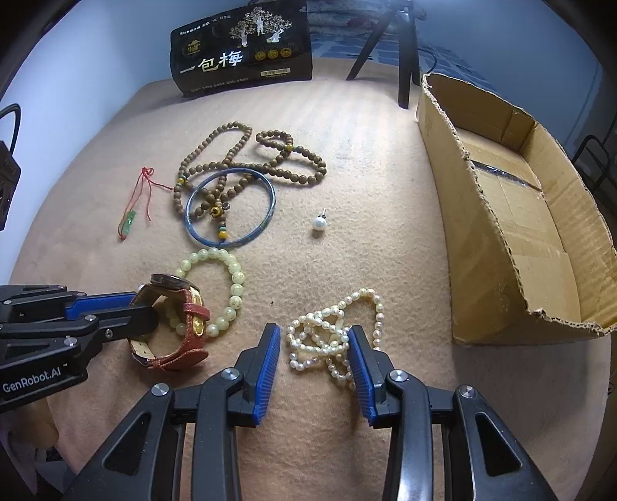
please estimate depth for point <432, 208>
Use metres. Round it. Use a full sentence.
In this image, the depth of point <432, 208> is roughly 0.16 m.
For this image, determine the depth of point <136, 272>. Use metres. Round it. Tell me briefly.
Point <136, 272> lies at roughly 0.15 m from the camera.
Quick one: depth of point <391, 204>, in metres? Round it. Use a full sentence.
The estimated depth of point <391, 204> from the camera is 0.16 m.
Guess how far point <246, 207> is from the lens. Use metres. Round it. Tell me briefly.
The distance between the lens and point <246, 207> is 0.16 m.
Please compare point <224, 383> and point <271, 91> and say which is nearer to the camera. Use a full sentence.
In this photo, of point <224, 383> and point <271, 91>, the one closer to the camera is point <224, 383>.
What's the distance to point <402, 310> from the camera position, in metres? Round it. Tell me briefly.
Point <402, 310> is at a depth of 0.13 m.
Kindly provide the distance between point <224, 383> and point <402, 310>. Use metres. Round it. Use a full sentence.
Taking depth into account, point <224, 383> and point <402, 310> are 0.10 m apart.
